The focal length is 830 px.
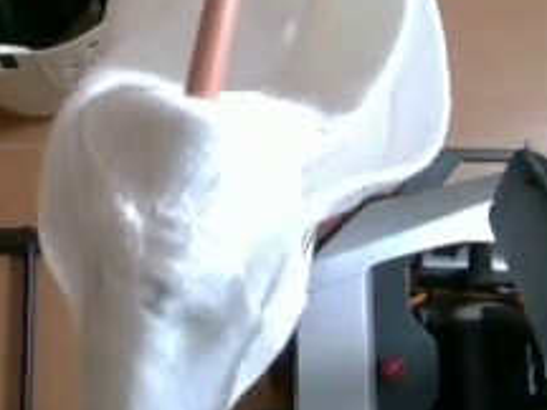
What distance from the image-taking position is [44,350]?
51.02 inches

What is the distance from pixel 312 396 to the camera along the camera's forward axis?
1.090m

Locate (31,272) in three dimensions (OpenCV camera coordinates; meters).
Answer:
(-0.399, 0.111, 1.308)

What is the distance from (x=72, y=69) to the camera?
1.195 meters

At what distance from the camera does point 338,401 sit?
1090 mm

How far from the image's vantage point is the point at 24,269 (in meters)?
1.322

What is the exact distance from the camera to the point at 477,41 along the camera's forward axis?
150.4cm

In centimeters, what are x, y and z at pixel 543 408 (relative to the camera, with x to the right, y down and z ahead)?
(31.8, 24.8, 105.4)

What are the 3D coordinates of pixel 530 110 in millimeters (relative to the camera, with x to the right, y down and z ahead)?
(420, -158, 1476)

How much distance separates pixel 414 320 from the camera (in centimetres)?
112.9

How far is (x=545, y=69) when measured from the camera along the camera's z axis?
1.497 m

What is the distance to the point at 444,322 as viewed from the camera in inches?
45.85
